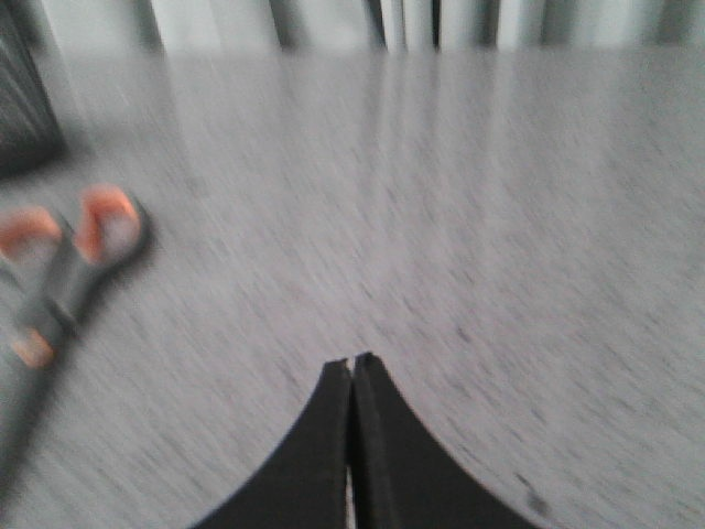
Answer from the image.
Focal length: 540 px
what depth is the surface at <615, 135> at 36.4 cm
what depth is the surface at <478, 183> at 31.6 cm
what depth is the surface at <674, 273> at 23.7 cm
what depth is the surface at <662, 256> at 24.8 cm
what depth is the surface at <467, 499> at 6.5 cm
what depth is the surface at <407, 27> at 57.8 cm
